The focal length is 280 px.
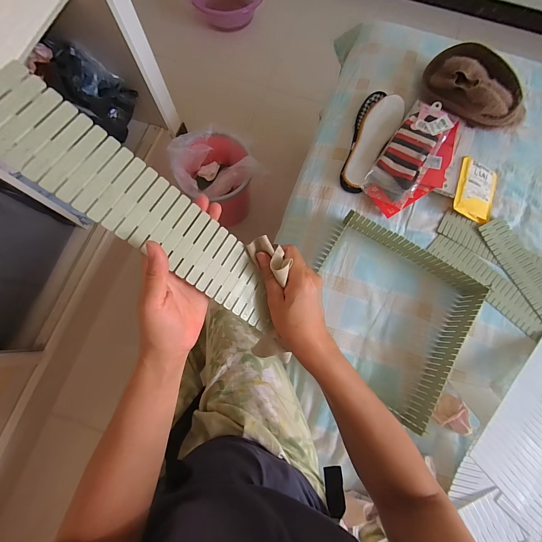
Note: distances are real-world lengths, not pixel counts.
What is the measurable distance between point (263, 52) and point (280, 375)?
5.289 feet

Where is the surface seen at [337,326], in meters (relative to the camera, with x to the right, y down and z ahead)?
(0.138, 0.116, 0.575)

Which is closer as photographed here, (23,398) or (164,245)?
(164,245)

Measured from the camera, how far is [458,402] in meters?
0.54

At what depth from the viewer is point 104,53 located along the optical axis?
2.666ft

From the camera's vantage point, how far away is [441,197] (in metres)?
0.62

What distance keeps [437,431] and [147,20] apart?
190.7 cm

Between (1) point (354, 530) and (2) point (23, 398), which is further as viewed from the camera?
(2) point (23, 398)

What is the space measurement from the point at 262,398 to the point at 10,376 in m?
0.80

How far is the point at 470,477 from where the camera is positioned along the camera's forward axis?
49.4cm

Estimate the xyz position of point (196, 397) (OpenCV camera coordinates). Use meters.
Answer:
(-0.147, 0.249, 0.544)

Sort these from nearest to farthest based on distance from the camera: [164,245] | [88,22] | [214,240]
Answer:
[164,245] < [214,240] < [88,22]

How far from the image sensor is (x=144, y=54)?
0.84 m

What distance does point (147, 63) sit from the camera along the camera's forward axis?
2.813 feet

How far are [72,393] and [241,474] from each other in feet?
3.07

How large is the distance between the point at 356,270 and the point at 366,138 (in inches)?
12.35

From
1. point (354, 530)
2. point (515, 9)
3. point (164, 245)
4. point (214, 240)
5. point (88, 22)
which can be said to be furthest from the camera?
point (515, 9)

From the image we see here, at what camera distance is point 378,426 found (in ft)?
0.97

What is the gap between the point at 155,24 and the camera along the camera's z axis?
1323 millimetres

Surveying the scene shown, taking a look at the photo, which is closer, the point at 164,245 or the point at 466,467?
the point at 164,245

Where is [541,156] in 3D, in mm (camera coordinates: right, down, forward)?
(636, -269, 649)

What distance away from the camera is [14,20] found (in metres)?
0.35

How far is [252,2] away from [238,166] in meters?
1.01
